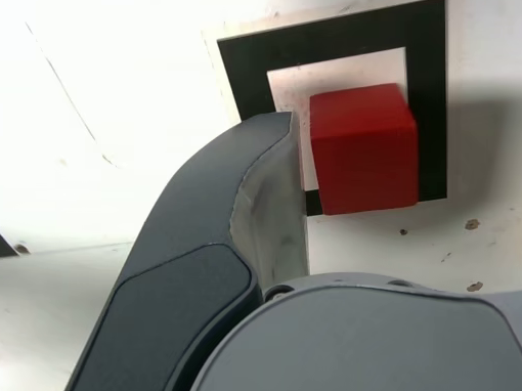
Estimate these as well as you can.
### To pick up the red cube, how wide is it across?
1.6 inches.

